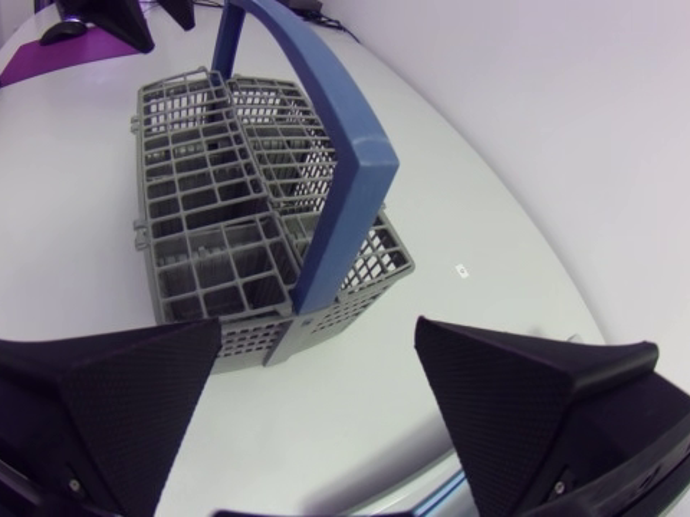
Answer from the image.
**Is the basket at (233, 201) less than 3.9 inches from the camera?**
No.

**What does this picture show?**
A grey plastic basket with a gridded top and a blue handle stands on a white surface, with black gripper fingers in the foreground.

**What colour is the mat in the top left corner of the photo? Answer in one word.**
Purple

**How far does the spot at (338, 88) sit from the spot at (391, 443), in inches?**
10.4 inches.

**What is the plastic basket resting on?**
The basket is resting on a white table.

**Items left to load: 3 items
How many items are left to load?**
There are 3 items left to load.

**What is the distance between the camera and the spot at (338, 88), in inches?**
4.0 inches.

